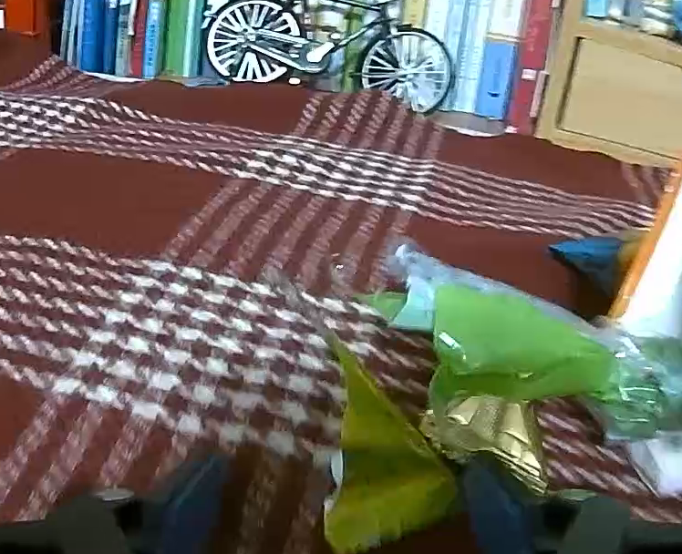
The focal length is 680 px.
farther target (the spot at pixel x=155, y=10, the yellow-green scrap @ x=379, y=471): the spot at pixel x=155, y=10
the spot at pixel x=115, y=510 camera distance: 9.3 centimeters
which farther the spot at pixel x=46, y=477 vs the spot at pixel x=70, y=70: the spot at pixel x=70, y=70
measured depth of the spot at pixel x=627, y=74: 43.6 centimeters
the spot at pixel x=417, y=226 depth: 29.5 centimeters
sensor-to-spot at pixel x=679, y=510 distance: 17.0 centimeters
